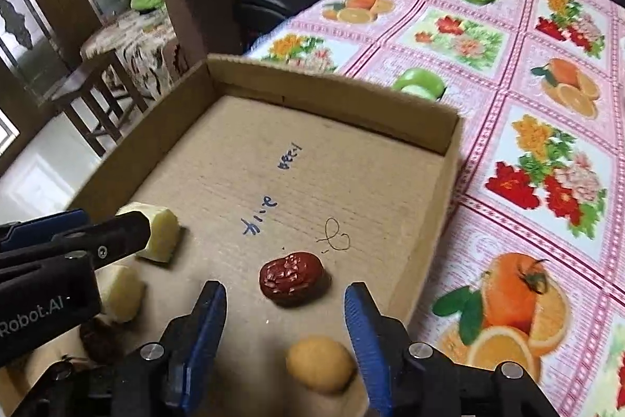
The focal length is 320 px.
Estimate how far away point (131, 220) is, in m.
0.135
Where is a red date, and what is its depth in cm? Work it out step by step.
Position in the image: (292, 277)
Edges: (261, 291), (325, 269)
Apparent size = √((325 - 261)² + (291 - 269)²) = 68 px
Actual size ≈ 3.3 cm
Distance from the camera = focal length × actual size / apparent size = 320 × 3.3 / 68 = 15.5 cm
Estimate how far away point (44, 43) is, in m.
1.938
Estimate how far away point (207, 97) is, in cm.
26.2
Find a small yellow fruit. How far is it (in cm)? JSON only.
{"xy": [320, 364], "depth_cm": 12.4}
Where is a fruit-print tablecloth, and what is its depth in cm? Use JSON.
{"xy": [553, 171], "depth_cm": 16.6}
